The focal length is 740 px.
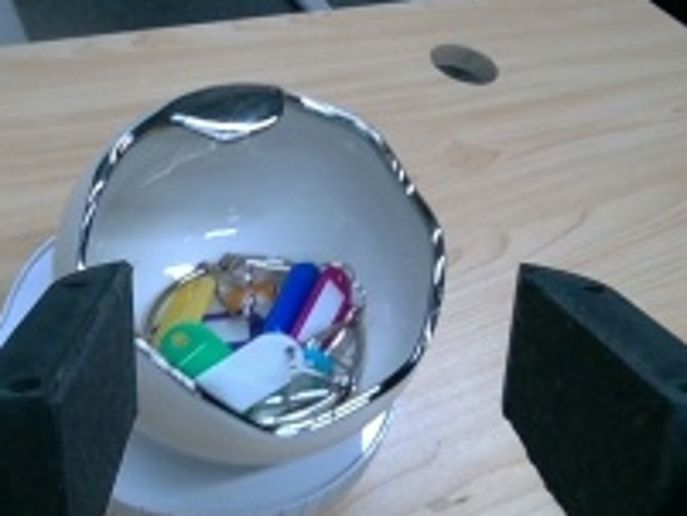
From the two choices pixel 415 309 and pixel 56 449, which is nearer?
pixel 56 449

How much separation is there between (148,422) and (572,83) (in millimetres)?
434

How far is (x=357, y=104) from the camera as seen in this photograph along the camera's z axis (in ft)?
1.559

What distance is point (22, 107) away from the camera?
1.295 ft

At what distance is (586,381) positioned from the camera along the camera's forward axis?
3.44 inches

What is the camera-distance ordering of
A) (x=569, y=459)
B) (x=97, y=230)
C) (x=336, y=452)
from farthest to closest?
1. (x=336, y=452)
2. (x=97, y=230)
3. (x=569, y=459)

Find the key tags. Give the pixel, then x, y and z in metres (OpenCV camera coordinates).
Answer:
(258, 333), at (-0.034, 0.029, 0.288)

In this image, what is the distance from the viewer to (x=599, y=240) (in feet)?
1.447

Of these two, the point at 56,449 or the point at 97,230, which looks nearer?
the point at 56,449

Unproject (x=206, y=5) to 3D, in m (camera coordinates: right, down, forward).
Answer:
(-0.335, -0.612, 1.784)

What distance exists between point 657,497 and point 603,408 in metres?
0.011

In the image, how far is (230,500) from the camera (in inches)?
10.30

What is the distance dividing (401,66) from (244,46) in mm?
109

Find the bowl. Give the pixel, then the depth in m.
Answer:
(264, 210), 0.310 m

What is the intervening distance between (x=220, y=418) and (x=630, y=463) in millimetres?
152

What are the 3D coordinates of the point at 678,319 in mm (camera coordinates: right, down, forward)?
(173, 33, 410)

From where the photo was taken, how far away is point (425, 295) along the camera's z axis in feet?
0.879

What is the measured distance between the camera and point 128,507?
25.1 centimetres

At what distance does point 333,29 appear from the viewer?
1.742ft
